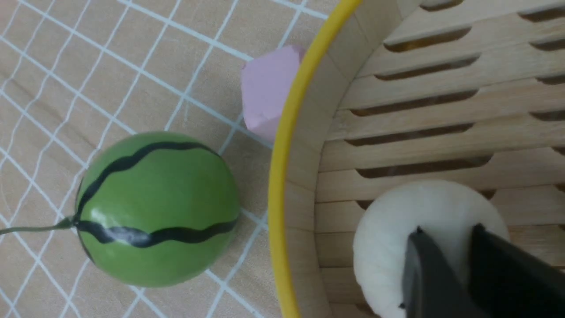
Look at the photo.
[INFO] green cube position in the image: can't see any green cube
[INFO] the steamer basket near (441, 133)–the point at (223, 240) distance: 11.5 cm
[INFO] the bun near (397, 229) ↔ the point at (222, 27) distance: 19.0 cm
